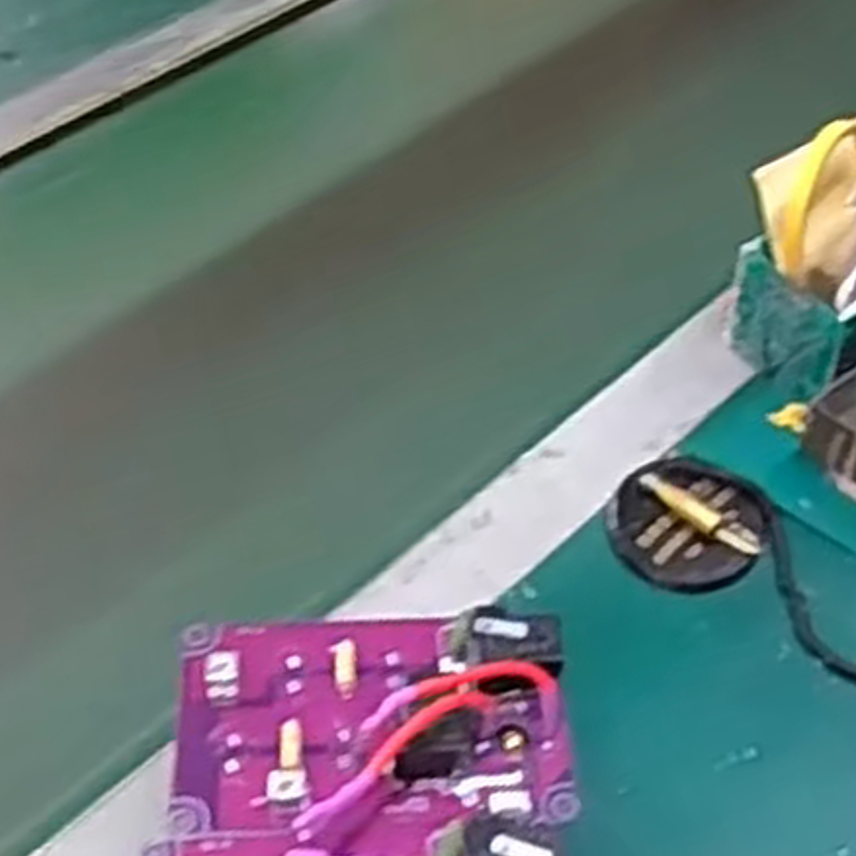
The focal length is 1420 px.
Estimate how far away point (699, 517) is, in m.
0.636
